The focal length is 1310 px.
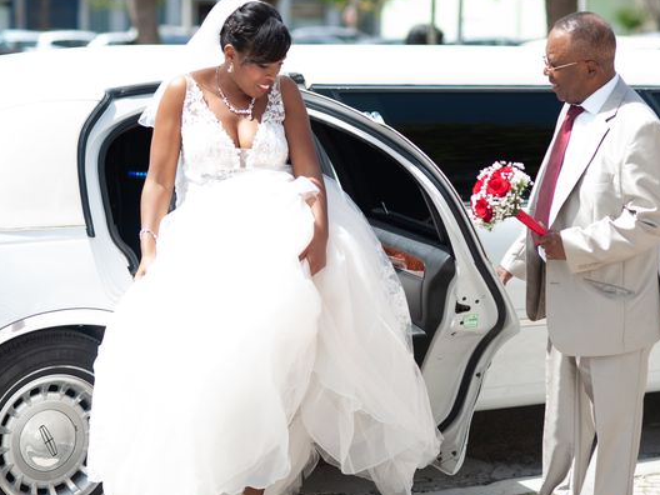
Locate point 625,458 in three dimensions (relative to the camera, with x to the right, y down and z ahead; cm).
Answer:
(99, 70, 437)

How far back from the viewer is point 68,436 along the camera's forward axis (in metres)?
4.64

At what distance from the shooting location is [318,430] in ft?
13.6

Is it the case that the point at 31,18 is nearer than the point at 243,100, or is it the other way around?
the point at 243,100

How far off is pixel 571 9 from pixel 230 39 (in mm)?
10574

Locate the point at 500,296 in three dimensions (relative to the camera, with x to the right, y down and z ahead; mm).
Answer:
(607, 176, 4663)

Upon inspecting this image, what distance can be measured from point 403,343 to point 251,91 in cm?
94

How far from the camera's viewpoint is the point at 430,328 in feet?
15.9

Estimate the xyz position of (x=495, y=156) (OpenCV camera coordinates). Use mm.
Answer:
(706, -386, 5577)

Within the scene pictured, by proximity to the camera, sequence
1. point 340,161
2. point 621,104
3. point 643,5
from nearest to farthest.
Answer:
1. point 621,104
2. point 340,161
3. point 643,5

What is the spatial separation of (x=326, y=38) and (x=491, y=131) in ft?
117

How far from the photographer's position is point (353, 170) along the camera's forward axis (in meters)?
5.56

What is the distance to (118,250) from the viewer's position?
466 centimetres

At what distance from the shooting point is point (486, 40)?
108 feet

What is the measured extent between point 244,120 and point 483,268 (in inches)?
41.1

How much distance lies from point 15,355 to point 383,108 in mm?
1848

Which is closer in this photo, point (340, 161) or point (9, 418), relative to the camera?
point (9, 418)

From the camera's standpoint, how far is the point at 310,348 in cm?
404

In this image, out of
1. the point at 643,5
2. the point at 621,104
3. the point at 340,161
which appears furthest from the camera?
the point at 643,5

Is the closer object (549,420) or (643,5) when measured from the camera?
(549,420)

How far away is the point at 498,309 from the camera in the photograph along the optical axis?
15.4 ft

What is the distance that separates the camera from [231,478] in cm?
390

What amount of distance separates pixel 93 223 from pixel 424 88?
1.63 metres
